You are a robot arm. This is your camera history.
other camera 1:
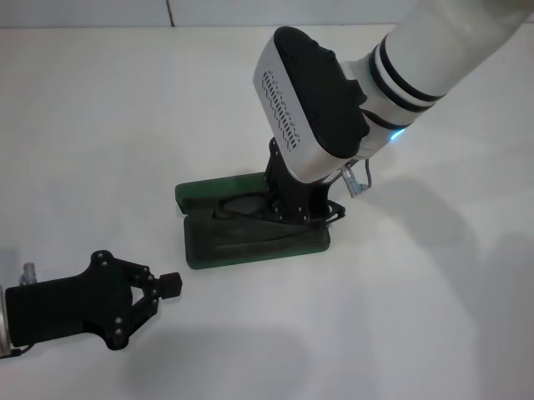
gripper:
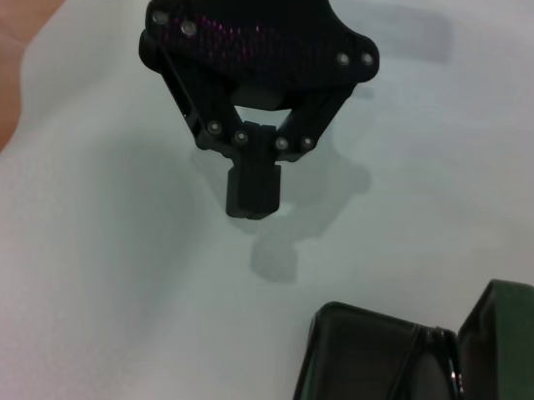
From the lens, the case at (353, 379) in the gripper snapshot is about 10.3in away.
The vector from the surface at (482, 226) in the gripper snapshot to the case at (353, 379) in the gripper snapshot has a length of 5.1in.
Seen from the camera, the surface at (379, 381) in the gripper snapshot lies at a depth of 10.4in.
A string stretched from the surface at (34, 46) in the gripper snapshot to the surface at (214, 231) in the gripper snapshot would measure 5.6in.
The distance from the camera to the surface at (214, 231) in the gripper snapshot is 11.6in.
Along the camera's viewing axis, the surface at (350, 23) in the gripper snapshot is 15.3in out.
